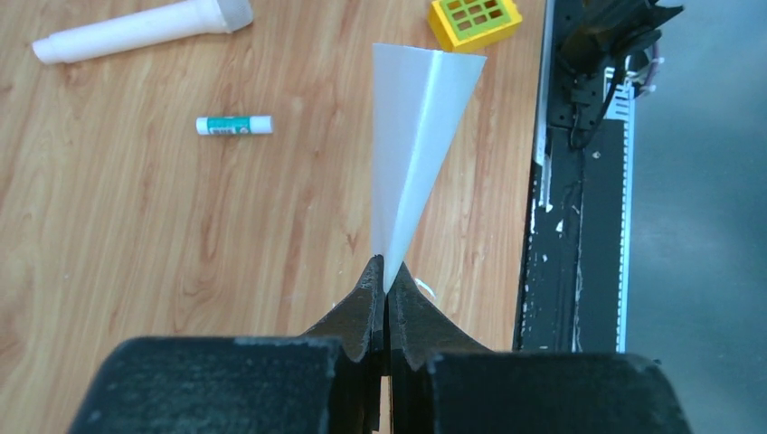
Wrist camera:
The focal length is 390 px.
So is the small glue stick left of the fingers, or right of them?
My answer: left.

What is the remaining forward travel for the fingers to reach the small glue stick?
I'd say 277 millimetres.

